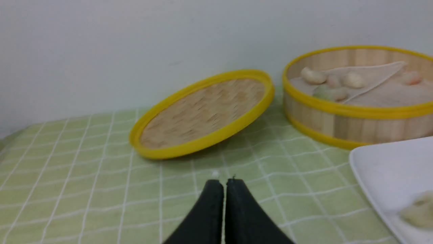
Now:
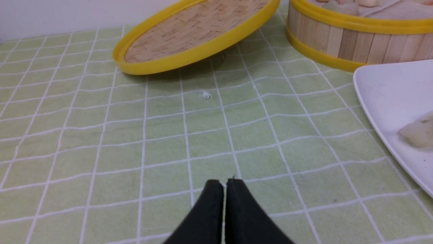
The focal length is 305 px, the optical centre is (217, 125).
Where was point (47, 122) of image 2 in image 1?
[70, 205]
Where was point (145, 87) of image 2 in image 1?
[160, 167]
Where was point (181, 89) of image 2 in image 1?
[193, 169]
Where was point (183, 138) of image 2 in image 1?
hidden
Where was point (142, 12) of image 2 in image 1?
[155, 96]
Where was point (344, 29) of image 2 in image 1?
[335, 115]
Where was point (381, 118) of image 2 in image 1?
[378, 196]
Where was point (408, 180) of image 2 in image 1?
out of view
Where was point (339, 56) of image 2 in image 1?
[335, 136]
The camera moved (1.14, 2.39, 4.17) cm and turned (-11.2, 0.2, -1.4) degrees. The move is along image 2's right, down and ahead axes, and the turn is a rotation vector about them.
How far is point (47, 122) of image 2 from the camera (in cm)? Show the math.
Same point in image 1: (70, 205)
Lens distortion: small
Without the rotation = (70, 205) rotated by (11.2, -0.2, 1.4) degrees = (72, 140)
Parallax in x = 72 - 47 = 25 px
Pixels from centre = 72 - 217 = -145 px
Depth = (focal length * move right - pixels from centre * move ahead) / parallax = (305 * 1.14 - (-145) * 4.17) / 25 = (347.7 - (-604.65)) / 25 = 952.35 / 25 = 38.1 cm
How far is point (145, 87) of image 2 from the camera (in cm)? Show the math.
Same point in image 1: (160, 167)
Lens distortion: small
Without the rotation = (160, 167) rotated by (11.2, -0.2, 1.4) degrees = (159, 106)
Parallax in y = 106 - 87 = 19 px
Pixels from centre = 106 - 125 = -19 px
Depth = (focal length * move down - pixels from centre * move ahead) / parallax = (305 * 2.39 - (-19) * 4.17) / 19 = (728.95 - (-79.23)) / 19 = 808.18 / 19 = 42.5 cm
